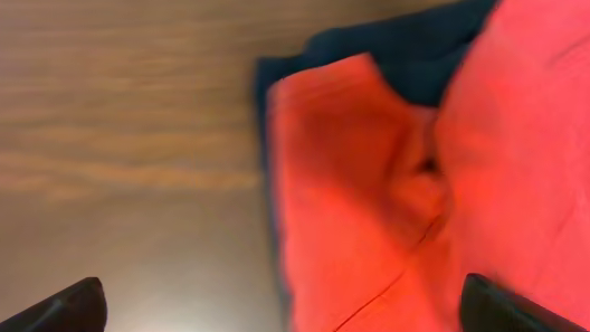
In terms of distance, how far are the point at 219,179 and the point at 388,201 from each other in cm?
11.5

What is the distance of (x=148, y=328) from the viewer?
0.763ft

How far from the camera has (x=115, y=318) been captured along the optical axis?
0.764ft

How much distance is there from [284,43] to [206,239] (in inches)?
6.05

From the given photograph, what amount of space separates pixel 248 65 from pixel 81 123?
0.422 ft

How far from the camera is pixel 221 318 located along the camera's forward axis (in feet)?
0.773

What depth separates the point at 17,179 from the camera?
246 millimetres

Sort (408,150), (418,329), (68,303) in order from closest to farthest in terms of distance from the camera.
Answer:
(68,303)
(418,329)
(408,150)

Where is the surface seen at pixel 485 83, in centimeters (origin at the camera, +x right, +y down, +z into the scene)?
(13.0, -5.6, 25.3)

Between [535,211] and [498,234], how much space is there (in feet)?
0.092

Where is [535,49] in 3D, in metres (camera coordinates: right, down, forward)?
(0.166, -0.080, 0.257)

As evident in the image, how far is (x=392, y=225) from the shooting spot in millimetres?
236

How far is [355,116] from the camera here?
23.7 centimetres

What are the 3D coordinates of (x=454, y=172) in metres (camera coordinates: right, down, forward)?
(0.106, 0.005, 0.246)

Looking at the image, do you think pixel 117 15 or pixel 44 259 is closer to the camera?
pixel 44 259

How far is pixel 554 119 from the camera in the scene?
0.247 metres

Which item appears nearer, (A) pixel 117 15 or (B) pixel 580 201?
(B) pixel 580 201

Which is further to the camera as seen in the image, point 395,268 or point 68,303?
point 395,268

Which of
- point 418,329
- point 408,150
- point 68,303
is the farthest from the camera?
point 408,150

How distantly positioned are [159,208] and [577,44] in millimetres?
310

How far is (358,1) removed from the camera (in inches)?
11.00

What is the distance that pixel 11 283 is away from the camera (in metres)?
0.234

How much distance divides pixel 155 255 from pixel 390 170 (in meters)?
0.168
